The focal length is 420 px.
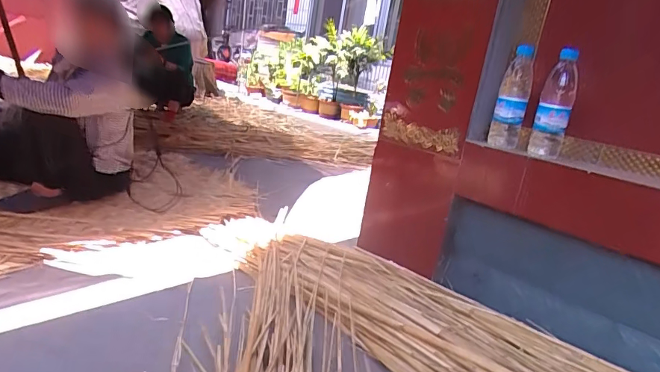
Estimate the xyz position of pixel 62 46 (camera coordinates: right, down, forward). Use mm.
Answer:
(-1515, -788, 2399)

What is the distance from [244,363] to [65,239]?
913 millimetres

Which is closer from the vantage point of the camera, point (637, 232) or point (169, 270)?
point (637, 232)

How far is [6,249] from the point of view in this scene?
122.3cm

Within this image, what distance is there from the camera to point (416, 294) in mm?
1019

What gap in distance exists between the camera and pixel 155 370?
74.7 centimetres

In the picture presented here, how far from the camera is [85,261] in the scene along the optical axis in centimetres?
127.8

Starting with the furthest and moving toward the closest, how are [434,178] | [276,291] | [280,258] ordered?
[434,178], [280,258], [276,291]

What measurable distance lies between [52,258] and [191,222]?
47.2 centimetres

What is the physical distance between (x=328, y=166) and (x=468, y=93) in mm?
1982

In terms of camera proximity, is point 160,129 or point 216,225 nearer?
point 216,225

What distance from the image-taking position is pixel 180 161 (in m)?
2.29

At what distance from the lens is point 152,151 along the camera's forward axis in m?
2.30

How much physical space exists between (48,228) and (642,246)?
164.6 centimetres

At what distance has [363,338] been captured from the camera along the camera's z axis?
0.88 meters

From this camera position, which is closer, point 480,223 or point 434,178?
point 480,223

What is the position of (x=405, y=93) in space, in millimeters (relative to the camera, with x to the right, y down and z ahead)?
(193, -237, 1088)

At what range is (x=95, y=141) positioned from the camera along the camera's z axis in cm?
154.0

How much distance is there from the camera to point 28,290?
1.08 m

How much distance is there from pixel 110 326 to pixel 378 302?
584 millimetres

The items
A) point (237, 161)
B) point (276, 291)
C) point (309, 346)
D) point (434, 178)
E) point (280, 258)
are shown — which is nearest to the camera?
point (309, 346)

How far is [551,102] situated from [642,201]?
0.25m

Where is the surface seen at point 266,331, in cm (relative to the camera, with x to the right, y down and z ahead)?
(-12.2, 28.0, 81.8)
